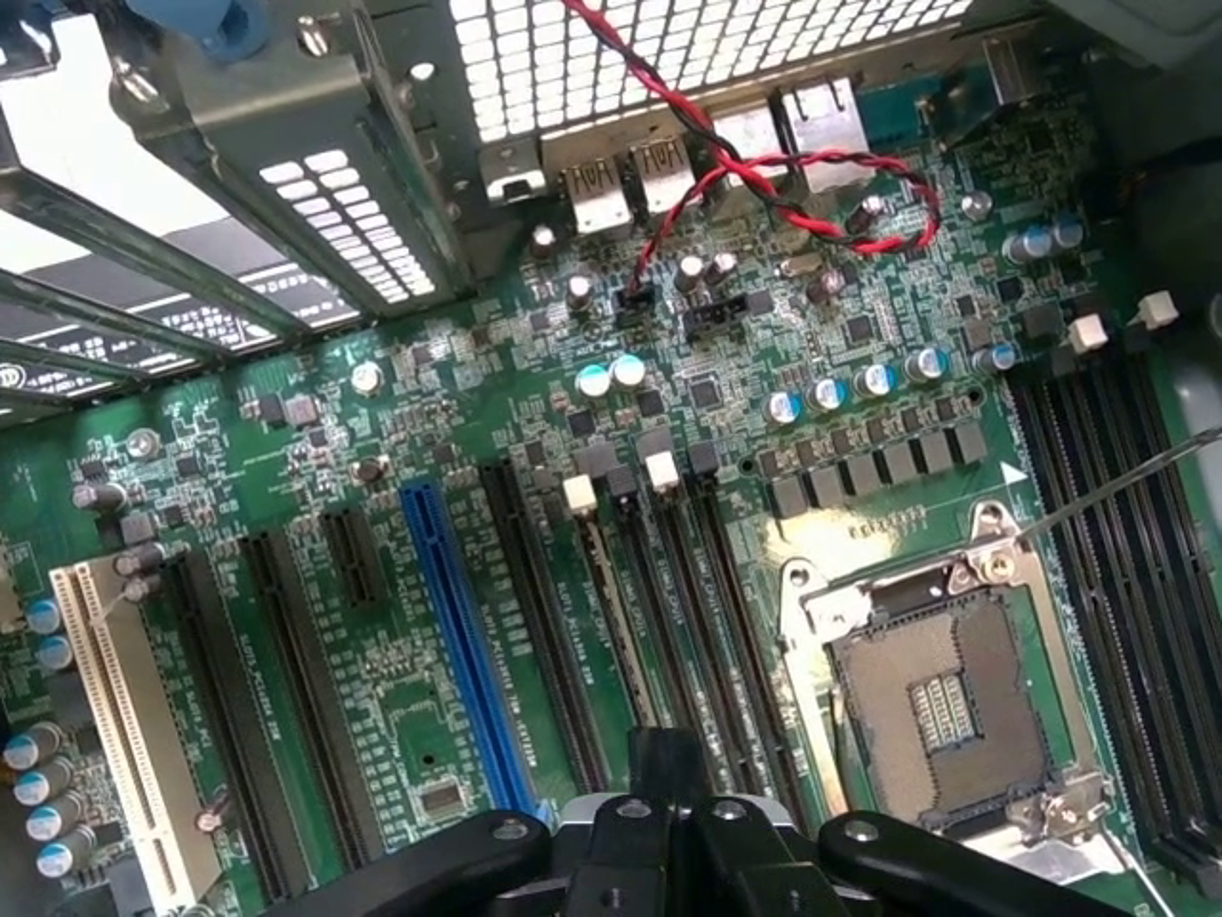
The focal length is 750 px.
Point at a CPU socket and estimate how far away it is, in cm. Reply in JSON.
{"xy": [946, 698], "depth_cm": 20.4}
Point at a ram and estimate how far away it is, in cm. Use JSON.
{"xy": [608, 612], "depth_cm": 19.6}
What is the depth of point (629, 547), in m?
0.196
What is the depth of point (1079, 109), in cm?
20.8
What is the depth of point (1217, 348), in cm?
19.7
